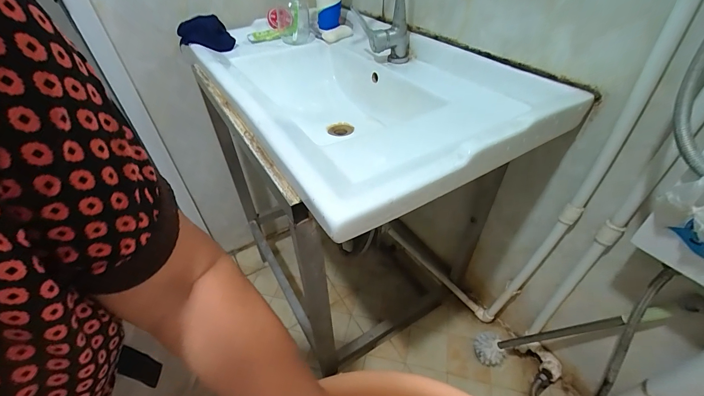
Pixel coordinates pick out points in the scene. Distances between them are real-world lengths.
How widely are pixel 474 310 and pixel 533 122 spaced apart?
64.0 cm

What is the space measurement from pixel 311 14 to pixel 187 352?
853 mm

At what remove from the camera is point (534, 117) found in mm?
423

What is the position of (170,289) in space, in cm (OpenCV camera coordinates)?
(-14.0, 7.0, 23.7)

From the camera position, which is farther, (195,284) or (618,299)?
(618,299)

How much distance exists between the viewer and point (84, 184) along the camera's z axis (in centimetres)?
17.0

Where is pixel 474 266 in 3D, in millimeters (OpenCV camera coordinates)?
(347, 195, 873)

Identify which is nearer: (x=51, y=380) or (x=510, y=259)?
(x=51, y=380)

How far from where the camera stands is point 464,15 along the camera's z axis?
0.611 meters

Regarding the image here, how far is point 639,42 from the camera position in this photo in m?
0.418

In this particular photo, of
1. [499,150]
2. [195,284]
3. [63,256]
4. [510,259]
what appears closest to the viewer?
[63,256]

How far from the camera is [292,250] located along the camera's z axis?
4.544ft

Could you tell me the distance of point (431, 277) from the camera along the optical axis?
1.105 m

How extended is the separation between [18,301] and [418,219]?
2.911 ft

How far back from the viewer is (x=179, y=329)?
0.798ft

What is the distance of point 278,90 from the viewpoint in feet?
2.646

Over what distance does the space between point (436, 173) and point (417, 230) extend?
668 mm

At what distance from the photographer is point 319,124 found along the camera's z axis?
756 mm

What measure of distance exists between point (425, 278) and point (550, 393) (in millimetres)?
464

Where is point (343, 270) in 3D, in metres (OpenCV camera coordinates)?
(-0.036, 0.301, 1.275)

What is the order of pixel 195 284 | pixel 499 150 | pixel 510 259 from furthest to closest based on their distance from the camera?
pixel 510 259 → pixel 499 150 → pixel 195 284

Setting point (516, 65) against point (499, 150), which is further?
point (516, 65)

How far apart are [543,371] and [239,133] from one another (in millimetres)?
856
